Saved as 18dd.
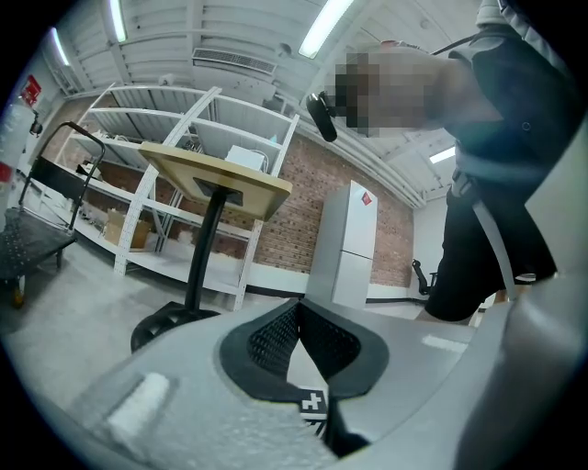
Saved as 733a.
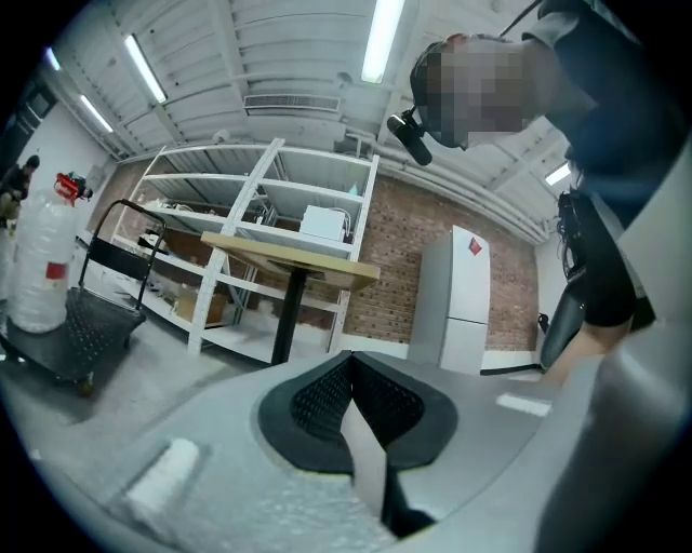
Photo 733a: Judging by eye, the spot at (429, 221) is 2.06 m from the camera.
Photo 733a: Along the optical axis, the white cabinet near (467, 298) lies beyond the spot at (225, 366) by 0.37 m.
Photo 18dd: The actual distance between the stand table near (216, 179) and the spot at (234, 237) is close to 1.17 m.
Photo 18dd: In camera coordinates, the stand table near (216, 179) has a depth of 0.47 m.
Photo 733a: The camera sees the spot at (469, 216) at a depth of 2.21 m.
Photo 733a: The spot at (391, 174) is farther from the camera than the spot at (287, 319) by 1.43 m.
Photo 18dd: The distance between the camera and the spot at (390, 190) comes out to 2.93 m.
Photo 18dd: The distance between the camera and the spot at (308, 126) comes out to 1.85 m.
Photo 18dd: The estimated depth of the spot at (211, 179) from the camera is 0.48 m.
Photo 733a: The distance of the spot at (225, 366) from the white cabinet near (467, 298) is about 1.94 m.
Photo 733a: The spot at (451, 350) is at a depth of 1.12 m.
